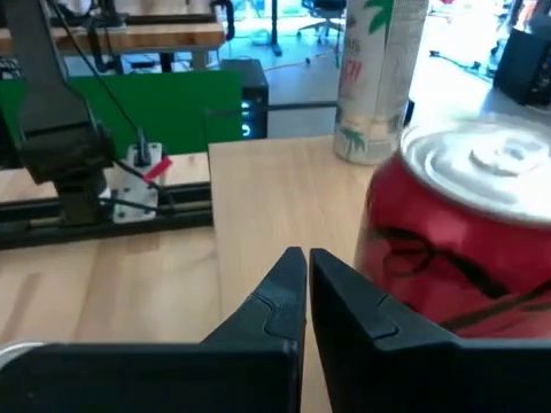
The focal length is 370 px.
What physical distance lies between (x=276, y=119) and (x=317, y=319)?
2636 millimetres

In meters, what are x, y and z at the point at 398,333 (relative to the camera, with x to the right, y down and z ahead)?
(0.020, 0.021, 0.060)

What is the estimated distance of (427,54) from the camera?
3701mm

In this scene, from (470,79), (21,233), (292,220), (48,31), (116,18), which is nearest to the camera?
(292,220)

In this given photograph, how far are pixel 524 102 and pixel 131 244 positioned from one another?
3183mm

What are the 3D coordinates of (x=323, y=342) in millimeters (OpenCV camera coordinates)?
(11, 32, 89)

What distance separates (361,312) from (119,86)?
1367 mm

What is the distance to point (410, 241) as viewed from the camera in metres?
0.124

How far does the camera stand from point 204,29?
1.304 m

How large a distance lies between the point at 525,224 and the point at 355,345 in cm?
7.5

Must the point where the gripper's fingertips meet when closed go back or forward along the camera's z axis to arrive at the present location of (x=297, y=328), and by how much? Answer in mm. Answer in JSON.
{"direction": "back", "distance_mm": 46}

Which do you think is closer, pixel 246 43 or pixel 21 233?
pixel 21 233

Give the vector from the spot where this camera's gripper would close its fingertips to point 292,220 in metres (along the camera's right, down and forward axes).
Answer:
(0.000, -0.007, 0.158)

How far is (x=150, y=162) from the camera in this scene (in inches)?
21.99

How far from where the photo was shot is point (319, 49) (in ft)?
12.369

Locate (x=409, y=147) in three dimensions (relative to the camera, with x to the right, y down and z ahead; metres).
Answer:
(0.049, -0.022, 0.135)

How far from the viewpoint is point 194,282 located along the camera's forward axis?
0.407 metres

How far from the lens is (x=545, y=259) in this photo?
0.107 metres

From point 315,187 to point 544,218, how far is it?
0.199m

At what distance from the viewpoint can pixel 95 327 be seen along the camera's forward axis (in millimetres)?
364

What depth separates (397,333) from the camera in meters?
0.060

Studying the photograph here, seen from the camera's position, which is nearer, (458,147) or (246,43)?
(458,147)

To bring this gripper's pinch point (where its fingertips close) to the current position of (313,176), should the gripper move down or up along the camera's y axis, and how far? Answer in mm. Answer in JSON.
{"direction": "up", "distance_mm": 43}

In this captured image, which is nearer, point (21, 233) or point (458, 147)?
point (458, 147)

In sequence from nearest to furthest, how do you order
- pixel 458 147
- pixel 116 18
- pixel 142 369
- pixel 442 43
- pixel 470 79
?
pixel 142 369 < pixel 458 147 < pixel 116 18 < pixel 470 79 < pixel 442 43

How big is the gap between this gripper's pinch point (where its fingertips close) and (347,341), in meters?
0.041

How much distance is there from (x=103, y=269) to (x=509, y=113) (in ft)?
9.890
